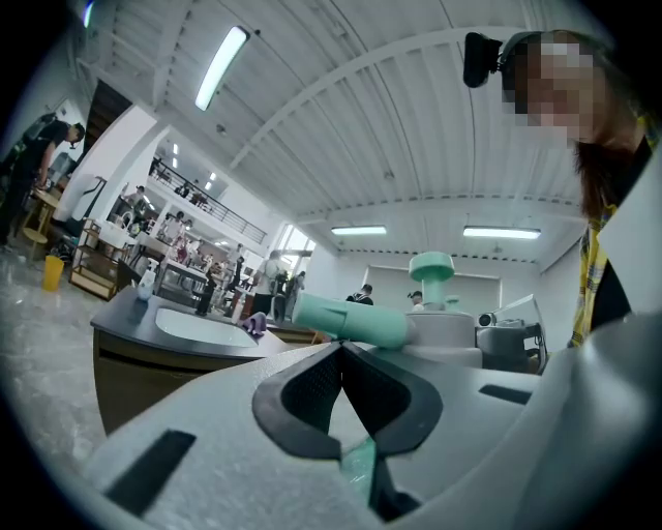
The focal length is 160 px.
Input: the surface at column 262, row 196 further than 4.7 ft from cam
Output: Yes
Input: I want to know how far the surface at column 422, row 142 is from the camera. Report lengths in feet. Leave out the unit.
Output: 4.4
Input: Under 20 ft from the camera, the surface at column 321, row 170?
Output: Yes
